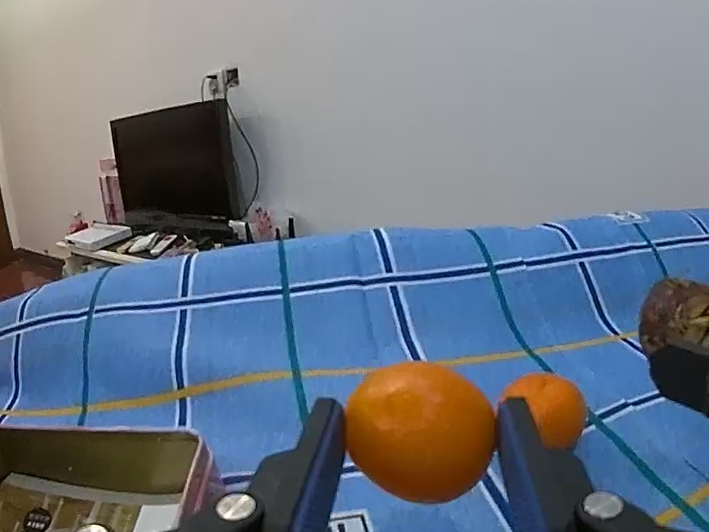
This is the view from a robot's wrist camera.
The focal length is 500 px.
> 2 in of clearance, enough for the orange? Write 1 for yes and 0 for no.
1
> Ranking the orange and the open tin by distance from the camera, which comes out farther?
It's the open tin.
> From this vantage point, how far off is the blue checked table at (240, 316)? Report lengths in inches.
That's 13.0 in.
